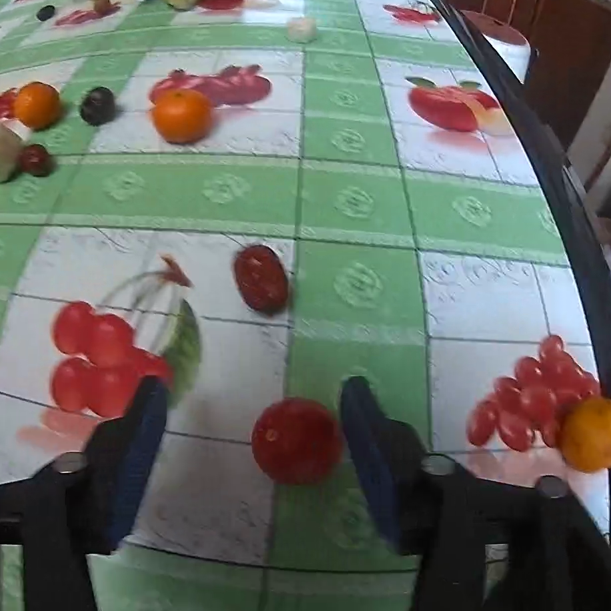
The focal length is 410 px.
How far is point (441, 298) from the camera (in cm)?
16.8
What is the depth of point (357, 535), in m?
0.119
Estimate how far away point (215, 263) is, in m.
0.184
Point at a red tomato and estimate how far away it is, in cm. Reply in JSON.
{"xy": [296, 439], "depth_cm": 11.8}
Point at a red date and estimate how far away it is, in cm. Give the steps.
Position in the image: (261, 277)
Opposite edges: (247, 244), (276, 314)
Span in pixels = √((276 − 247)² + (314 − 244)²) = 76 px
True span ≈ 3.1 cm
Distance from the camera = focal length × true span / span in pixels = 410 × 3.1 / 76 = 16.7 cm
